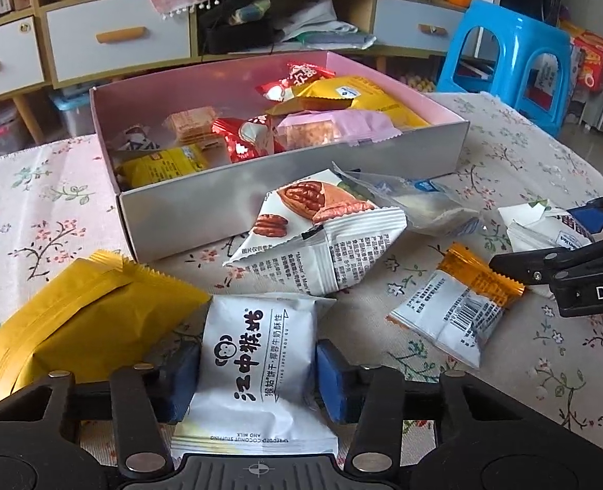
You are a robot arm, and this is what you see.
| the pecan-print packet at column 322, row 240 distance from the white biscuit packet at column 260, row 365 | 5.9 centimeters |
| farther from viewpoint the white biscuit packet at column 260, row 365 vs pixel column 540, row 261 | Pixel column 540, row 261 |
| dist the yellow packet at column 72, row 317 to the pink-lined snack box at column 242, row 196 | 10.8 centimeters |
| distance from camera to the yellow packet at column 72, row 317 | 12.0 centimeters |
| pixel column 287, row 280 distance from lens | 17.5 centimeters |
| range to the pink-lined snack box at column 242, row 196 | 19.9 centimeters |
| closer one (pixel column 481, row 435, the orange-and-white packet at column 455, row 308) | Pixel column 481, row 435 |
